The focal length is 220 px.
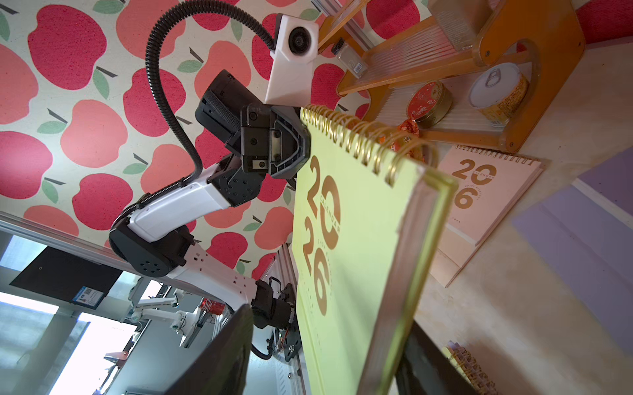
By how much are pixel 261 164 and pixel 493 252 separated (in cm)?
33.7

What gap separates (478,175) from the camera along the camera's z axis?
1.225 feet

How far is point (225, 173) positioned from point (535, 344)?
1.349 ft

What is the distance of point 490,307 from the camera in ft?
0.943

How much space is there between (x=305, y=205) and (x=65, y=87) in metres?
0.825

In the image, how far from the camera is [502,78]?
1.165ft

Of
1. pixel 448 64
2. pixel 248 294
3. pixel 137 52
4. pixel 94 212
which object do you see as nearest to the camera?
pixel 448 64

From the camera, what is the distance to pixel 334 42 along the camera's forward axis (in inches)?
26.51

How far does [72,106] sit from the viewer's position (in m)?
0.611

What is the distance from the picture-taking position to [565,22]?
1.024ft

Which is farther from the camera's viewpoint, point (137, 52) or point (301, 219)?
point (137, 52)

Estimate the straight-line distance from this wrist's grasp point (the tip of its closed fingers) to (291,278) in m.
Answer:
0.686

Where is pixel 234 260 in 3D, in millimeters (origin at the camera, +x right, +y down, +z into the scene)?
(-338, 264, 897)

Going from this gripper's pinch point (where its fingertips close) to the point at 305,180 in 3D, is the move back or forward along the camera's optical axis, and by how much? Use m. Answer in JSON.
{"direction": "forward", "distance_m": 0.094}

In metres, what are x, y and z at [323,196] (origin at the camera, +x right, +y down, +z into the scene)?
(0.004, 0.003, 0.145)

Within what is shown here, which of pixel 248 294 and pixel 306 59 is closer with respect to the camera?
pixel 306 59

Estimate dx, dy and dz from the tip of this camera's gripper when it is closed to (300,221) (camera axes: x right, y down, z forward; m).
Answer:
(-0.017, -0.024, 0.119)

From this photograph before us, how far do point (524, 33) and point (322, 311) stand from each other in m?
0.411

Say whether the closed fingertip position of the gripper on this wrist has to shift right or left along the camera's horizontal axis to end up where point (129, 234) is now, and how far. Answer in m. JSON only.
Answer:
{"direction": "left", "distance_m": 0.301}

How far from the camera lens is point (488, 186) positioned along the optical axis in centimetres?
35.2

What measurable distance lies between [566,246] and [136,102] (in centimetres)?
95.7

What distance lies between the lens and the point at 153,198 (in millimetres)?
350

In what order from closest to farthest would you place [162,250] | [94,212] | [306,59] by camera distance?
[306,59]
[162,250]
[94,212]

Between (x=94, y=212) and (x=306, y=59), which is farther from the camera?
(x=94, y=212)

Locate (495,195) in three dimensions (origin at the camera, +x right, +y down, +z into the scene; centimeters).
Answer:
(27.0, 0.6, 33.6)

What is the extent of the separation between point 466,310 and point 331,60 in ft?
2.482

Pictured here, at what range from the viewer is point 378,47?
2.091ft
